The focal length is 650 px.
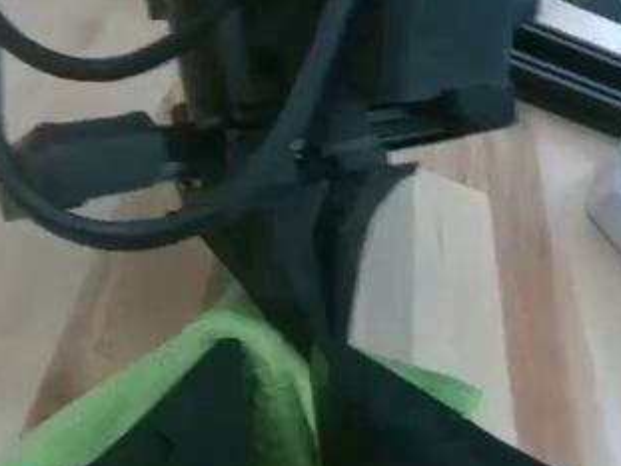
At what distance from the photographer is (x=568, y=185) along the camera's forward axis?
0.395m

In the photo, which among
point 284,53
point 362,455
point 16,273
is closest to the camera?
point 362,455

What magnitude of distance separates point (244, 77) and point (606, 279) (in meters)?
0.241

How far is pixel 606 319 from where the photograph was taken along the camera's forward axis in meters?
0.332

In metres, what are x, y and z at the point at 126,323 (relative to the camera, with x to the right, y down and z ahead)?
(-0.066, 0.032, 0.223)

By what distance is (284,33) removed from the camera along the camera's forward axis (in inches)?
7.49

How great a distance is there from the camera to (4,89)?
0.271 m

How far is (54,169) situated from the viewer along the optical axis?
0.489 feet

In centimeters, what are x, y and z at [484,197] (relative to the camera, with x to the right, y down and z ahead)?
(8.9, -1.9, 35.7)

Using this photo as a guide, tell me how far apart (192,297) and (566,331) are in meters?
0.177

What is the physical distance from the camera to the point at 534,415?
0.900 feet

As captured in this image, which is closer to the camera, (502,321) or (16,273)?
(16,273)

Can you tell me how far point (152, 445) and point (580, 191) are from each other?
37.5cm

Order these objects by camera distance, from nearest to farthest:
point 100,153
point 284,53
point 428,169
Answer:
point 100,153 → point 284,53 → point 428,169

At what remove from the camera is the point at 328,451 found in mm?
94

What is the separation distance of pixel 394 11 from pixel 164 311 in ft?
0.435

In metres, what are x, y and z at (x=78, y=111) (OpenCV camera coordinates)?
(-0.104, -0.055, 0.280)

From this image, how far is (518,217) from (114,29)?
9.11 inches

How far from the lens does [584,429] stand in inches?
11.04

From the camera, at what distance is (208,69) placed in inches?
7.77

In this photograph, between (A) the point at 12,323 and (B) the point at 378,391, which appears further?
(A) the point at 12,323
